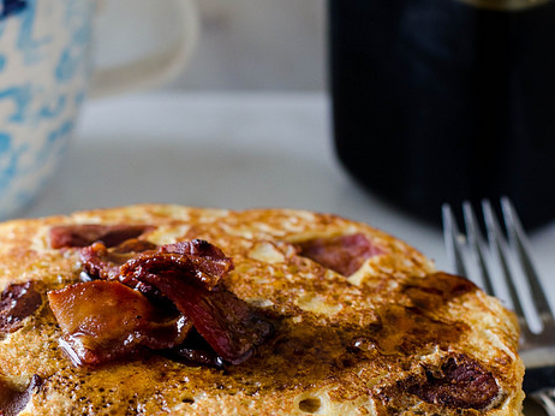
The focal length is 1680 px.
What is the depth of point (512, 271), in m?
0.465
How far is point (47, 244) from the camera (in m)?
0.411
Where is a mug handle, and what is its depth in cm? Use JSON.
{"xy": [181, 0], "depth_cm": 52.5}
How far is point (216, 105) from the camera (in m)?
0.578
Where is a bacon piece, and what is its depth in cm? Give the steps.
Pixel: (202, 296)
Edge pixels: (143, 254), (257, 345)
Size in the image = √((257 - 143)² + (345 - 254)²) = 146 px
Physical size ≈ 3.3 cm
Depth = focal length × physical size / size in the image = 1680 × 3.3 / 146 = 38.0 cm
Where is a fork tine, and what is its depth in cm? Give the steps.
Pixel: (525, 260)
Edge pixels: (503, 197), (547, 320)
Size in the image = √((547 - 503)² + (320 - 197)²) = 131 px
Physical size ≈ 3.6 cm
Depth = focal length × physical size / size in the image = 1680 × 3.6 / 131 = 46.2 cm
